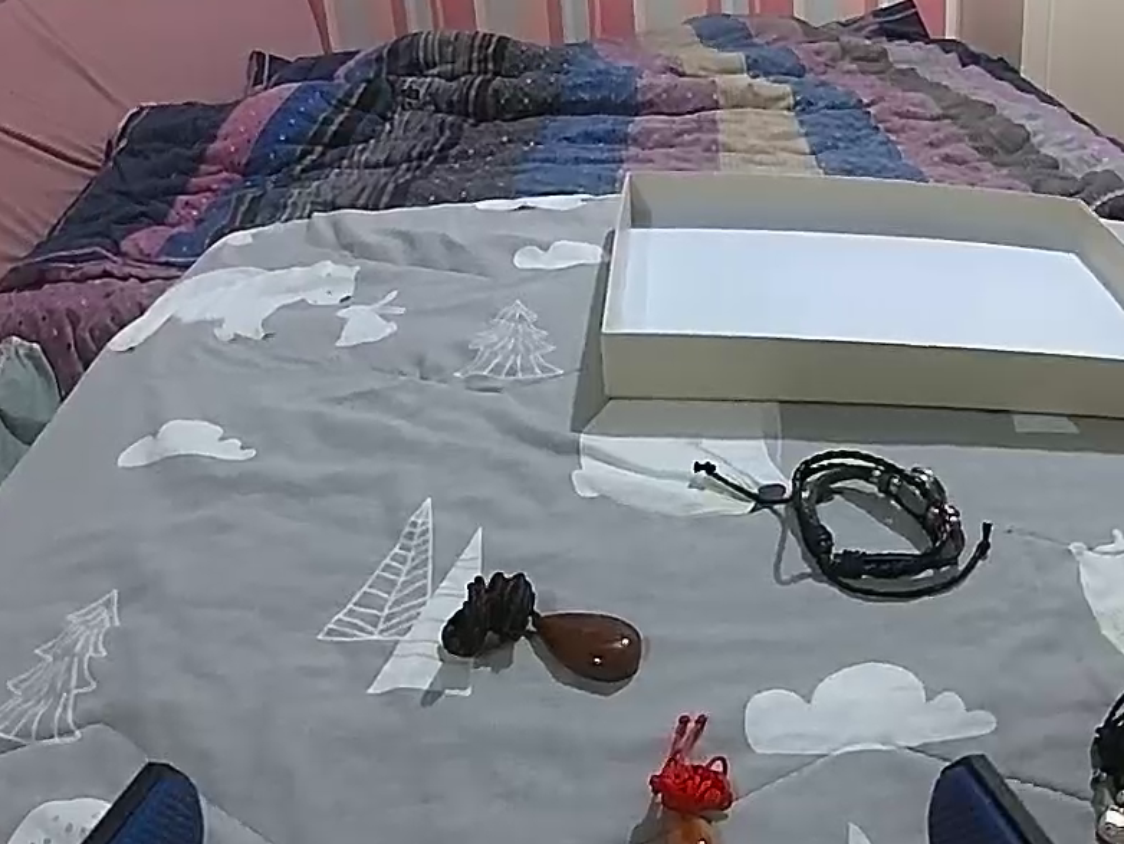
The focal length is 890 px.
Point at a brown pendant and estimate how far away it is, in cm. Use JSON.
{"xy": [597, 647], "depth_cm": 29.1}
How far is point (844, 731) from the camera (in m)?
0.263
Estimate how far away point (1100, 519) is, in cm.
32.6
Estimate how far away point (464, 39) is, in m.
1.789
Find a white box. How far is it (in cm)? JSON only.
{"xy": [748, 291], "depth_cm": 49.8}
